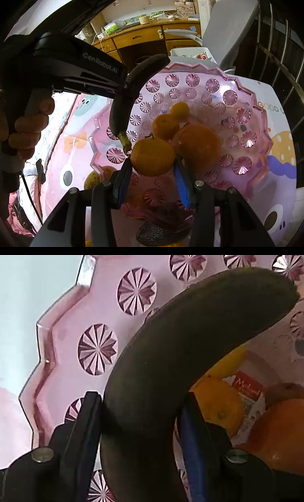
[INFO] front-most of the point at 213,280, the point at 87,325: point at 213,280
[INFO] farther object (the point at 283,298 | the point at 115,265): point at 115,265
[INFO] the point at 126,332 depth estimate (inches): 6.9
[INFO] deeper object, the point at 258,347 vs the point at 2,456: point at 258,347
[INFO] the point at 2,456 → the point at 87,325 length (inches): 4.7
